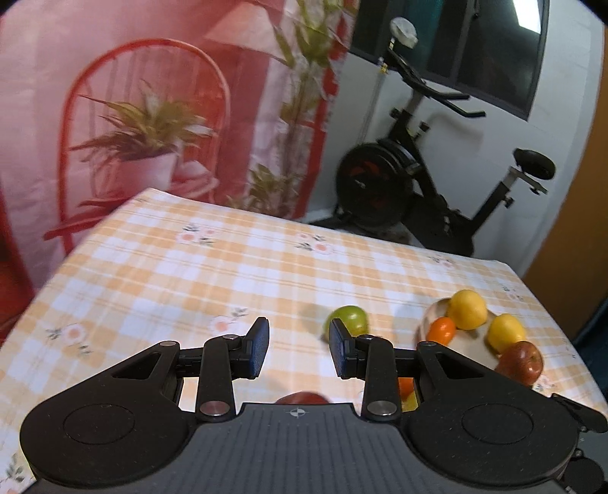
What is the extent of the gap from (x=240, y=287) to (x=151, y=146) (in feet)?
1.236

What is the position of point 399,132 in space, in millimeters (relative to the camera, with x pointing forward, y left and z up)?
(1213, -492, 601)

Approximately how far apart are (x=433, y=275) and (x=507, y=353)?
0.717 ft

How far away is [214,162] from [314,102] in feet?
1.392

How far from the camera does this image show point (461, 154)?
1248 millimetres

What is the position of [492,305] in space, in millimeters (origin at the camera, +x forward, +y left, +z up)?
(422, -353, -87)

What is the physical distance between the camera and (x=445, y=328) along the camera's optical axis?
0.993 feet

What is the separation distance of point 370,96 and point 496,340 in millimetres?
1587

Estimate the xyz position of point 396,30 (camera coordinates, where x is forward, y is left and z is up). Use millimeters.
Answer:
(1223, -592, 1361)

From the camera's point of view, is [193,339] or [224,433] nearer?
[224,433]

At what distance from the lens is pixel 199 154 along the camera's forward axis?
608 mm

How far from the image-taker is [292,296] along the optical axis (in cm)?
34.9

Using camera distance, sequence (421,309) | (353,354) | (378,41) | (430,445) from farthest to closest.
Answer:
(378,41) → (421,309) → (353,354) → (430,445)

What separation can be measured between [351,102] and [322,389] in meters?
1.581

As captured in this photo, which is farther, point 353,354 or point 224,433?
point 353,354

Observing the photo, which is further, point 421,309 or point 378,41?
point 378,41

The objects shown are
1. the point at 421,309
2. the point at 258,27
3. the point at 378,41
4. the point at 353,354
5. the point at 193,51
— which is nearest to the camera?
the point at 353,354

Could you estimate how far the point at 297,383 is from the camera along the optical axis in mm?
248

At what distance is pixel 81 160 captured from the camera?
377 millimetres

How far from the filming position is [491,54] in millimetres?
977

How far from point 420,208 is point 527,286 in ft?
2.176

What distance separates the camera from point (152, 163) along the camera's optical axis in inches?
20.14

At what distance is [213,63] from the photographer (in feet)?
1.609
